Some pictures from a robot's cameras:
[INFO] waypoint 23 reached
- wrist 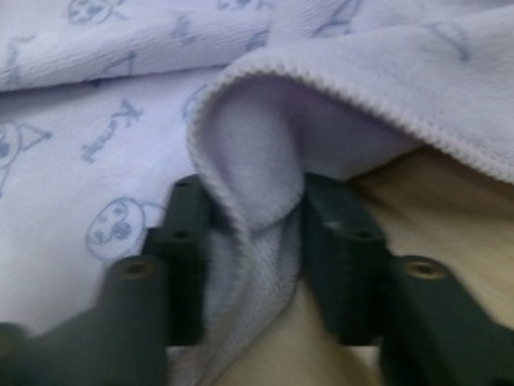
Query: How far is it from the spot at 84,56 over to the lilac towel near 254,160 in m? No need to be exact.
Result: 0.09 m
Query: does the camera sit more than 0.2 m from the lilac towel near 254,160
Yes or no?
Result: No
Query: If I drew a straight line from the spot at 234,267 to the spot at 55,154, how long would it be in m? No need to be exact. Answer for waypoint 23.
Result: 0.09 m
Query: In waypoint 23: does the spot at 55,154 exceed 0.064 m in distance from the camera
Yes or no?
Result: Yes
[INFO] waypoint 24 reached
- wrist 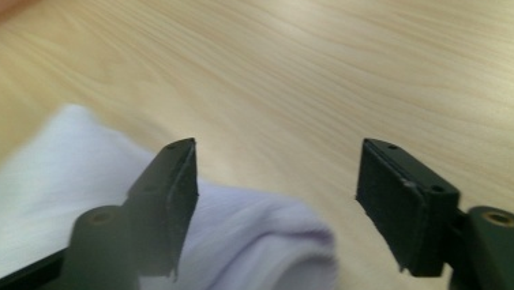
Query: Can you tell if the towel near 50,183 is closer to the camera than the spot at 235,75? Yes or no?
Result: Yes
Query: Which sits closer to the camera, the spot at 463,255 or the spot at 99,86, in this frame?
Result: The spot at 463,255
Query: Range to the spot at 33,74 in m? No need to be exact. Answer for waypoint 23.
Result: 0.14 m
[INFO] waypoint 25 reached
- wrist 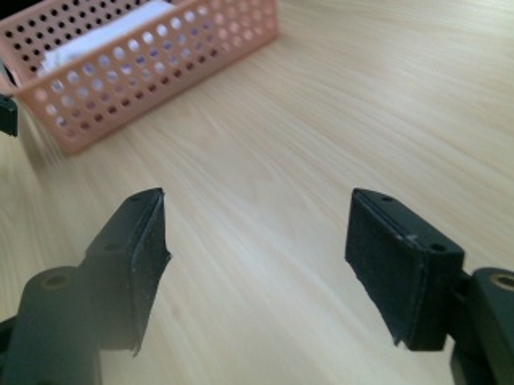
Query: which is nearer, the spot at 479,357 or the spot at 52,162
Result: The spot at 479,357
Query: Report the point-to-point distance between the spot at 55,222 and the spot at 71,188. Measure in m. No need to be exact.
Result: 0.04 m
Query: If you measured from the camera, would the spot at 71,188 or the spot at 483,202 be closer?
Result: The spot at 483,202
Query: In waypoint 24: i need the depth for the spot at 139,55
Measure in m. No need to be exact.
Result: 0.24 m
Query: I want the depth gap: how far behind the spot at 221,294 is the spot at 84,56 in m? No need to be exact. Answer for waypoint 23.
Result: 0.05 m
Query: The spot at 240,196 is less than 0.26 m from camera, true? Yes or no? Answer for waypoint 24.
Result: Yes
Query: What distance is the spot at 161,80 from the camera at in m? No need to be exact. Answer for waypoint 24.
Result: 0.22 m
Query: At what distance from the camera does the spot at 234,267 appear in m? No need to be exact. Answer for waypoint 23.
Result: 0.09 m
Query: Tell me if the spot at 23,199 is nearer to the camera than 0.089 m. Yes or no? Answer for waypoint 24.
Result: No
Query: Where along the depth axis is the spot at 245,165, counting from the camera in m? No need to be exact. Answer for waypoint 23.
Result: 0.09 m
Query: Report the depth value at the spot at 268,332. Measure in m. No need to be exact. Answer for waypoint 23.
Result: 0.10 m
